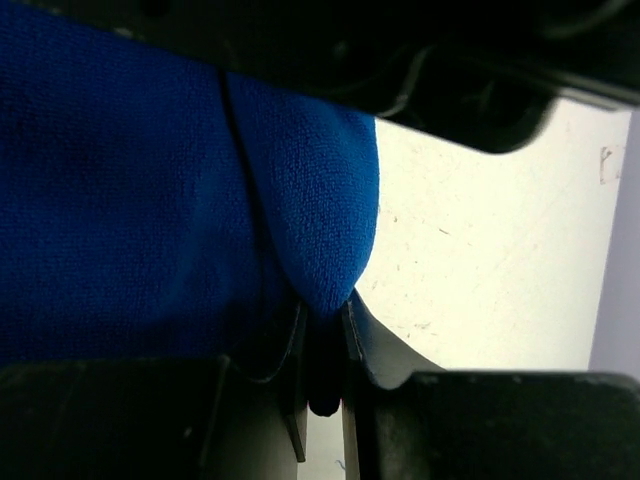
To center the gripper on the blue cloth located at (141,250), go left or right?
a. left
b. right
a
